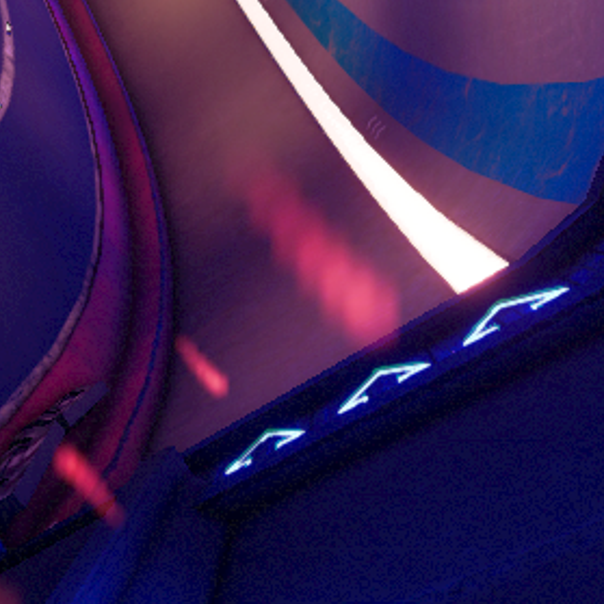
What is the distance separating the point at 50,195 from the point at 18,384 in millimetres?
9619

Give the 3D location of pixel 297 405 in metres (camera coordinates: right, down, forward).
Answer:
(-0.08, 1.28, 8.45)

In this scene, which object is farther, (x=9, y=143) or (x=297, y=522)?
(x=9, y=143)

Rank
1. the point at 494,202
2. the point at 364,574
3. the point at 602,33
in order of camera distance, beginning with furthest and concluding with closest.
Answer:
the point at 494,202 → the point at 602,33 → the point at 364,574

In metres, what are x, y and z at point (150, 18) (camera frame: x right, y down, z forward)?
(-7.90, -14.00, 36.75)

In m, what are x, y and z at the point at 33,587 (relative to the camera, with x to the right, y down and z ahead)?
(-2.67, 2.86, 6.26)

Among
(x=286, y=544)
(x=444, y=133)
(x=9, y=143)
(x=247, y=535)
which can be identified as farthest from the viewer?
(x=9, y=143)

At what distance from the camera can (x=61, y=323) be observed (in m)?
16.6

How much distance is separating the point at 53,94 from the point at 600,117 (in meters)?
23.2

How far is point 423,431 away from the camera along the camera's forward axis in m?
6.01

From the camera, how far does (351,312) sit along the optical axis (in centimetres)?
1371

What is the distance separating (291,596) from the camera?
14.6 feet

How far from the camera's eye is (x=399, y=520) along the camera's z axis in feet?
15.5

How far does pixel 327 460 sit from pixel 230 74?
27.9m

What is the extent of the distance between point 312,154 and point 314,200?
10.3 feet

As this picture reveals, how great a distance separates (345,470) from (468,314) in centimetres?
286

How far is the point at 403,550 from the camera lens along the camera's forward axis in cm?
433

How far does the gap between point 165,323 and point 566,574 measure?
16.6 metres

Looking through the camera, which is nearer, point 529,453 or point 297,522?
point 529,453

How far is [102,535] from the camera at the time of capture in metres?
5.54

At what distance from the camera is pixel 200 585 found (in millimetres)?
5165

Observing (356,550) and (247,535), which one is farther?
(247,535)

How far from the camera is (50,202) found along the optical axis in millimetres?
20797
